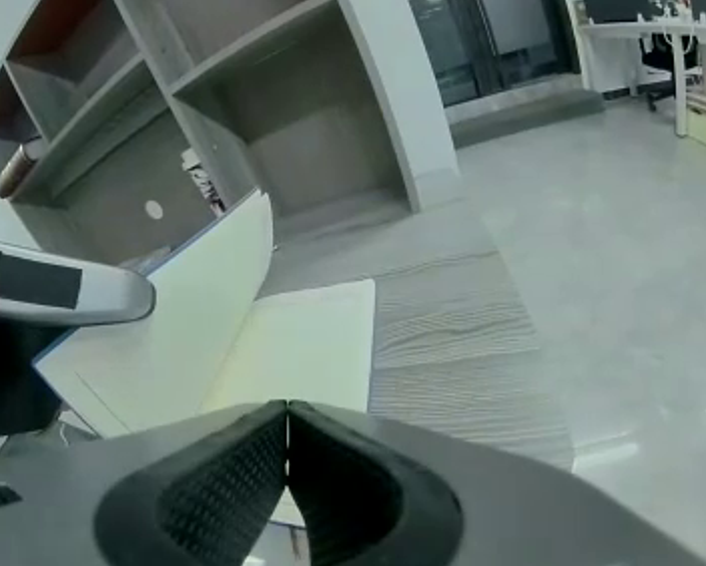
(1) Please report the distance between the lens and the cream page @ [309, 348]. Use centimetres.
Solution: 25.5
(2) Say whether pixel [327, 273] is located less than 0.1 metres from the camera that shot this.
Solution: No
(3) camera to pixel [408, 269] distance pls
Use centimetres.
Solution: 29.8
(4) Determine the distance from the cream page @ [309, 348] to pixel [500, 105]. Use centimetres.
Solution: 302.9
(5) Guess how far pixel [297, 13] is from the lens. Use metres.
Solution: 0.243
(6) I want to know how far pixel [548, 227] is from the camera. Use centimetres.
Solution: 137.3
